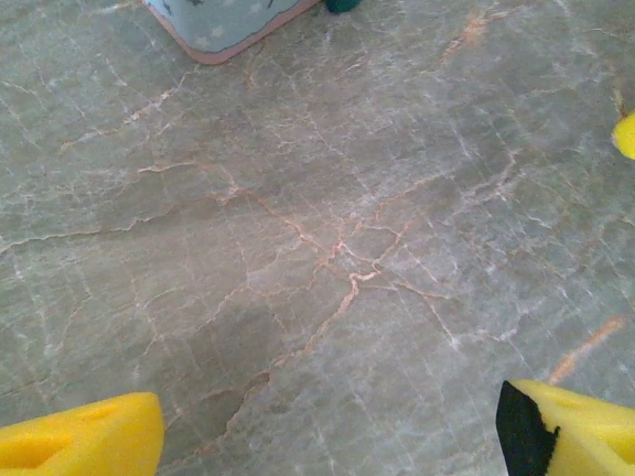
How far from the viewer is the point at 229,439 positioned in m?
0.17

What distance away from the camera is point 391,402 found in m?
0.18

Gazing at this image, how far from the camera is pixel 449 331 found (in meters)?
0.19

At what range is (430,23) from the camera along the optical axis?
22.7cm

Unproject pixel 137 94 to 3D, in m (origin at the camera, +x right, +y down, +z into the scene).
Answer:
(-0.080, -0.064, 0.193)

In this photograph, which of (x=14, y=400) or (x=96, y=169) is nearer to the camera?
(x=14, y=400)

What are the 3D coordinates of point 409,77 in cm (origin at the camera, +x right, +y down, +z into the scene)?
(4.7, -8.1, 21.8)

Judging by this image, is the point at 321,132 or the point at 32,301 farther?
the point at 321,132

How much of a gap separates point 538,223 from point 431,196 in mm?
57

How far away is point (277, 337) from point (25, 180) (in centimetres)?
12.2

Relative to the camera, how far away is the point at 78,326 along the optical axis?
0.17 metres

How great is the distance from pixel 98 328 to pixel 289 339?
76 mm

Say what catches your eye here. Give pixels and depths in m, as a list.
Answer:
- pale blue cartoon tin [224,15]: 0.175 m

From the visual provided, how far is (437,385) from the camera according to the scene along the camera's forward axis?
18.8cm

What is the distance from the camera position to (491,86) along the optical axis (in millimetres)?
226

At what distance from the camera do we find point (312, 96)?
0.21 m

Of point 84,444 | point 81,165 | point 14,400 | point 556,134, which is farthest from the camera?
point 556,134

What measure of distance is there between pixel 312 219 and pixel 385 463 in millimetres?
108
